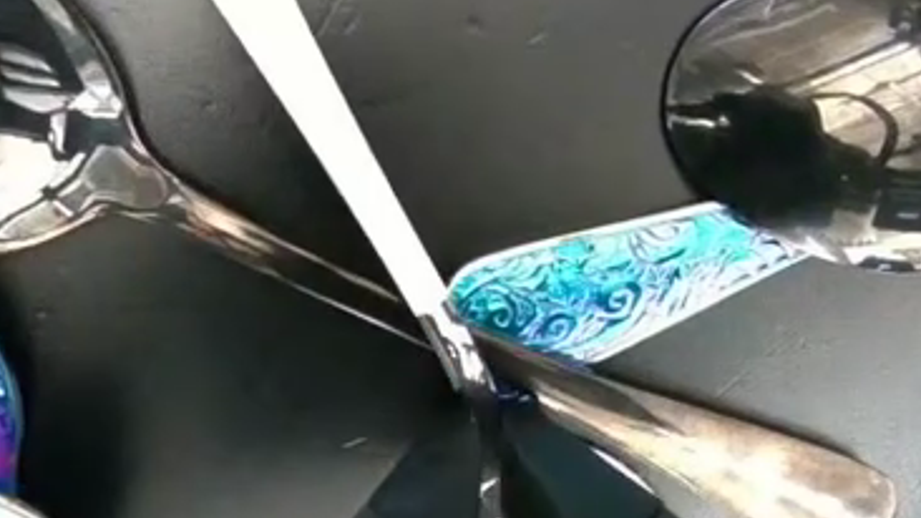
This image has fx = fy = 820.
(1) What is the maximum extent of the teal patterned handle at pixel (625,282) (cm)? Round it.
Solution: approximately 5 cm
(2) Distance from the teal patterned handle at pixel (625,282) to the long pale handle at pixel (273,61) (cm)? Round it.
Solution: approximately 6 cm
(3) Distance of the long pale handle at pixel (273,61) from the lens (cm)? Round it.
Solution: approximately 10 cm
